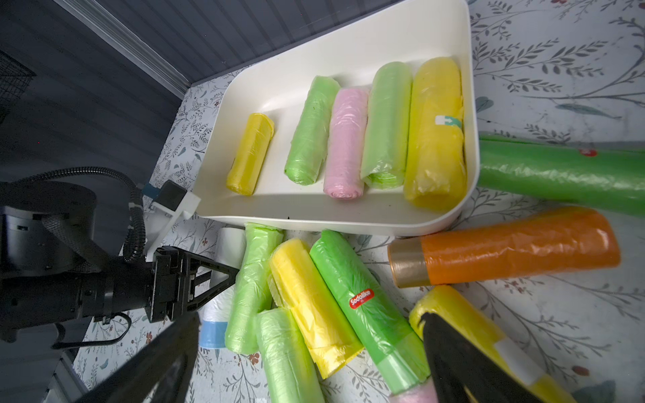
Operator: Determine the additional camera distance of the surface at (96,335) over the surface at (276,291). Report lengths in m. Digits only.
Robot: 0.224
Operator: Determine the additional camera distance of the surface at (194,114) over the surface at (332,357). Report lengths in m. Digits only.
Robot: 0.403
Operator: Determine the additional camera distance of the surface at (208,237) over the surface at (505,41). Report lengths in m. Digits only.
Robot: 0.142
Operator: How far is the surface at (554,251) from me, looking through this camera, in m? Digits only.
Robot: 0.162
